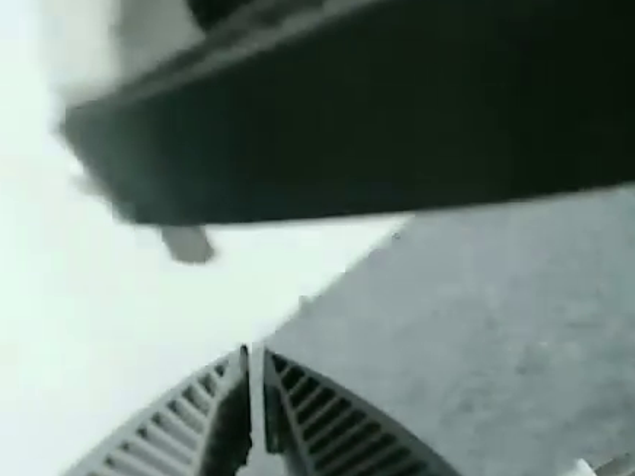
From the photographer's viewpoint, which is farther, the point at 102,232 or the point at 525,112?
the point at 102,232

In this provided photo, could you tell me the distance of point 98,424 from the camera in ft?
1.65

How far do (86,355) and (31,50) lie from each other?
0.23 m

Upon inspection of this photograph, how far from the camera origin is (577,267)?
1.572 ft

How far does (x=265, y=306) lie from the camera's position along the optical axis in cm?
61.1

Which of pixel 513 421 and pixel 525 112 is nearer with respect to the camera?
pixel 525 112

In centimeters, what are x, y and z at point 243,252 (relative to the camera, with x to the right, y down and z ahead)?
(-6.7, 1.3, 59.8)

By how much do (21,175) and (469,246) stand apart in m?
0.38

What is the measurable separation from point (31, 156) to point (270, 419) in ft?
1.40

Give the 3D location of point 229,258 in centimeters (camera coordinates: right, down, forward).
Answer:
(-7.9, 1.8, 58.8)

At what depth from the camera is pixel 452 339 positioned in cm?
46.1

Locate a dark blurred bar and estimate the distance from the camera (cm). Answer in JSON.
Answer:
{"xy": [469, 73], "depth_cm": 4.2}

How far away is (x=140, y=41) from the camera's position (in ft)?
0.23

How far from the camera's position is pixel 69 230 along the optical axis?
497mm

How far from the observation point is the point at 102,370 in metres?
0.51

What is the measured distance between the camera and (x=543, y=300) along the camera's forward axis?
1.498 ft

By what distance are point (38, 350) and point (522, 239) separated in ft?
1.30

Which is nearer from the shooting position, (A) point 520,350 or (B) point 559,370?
(B) point 559,370
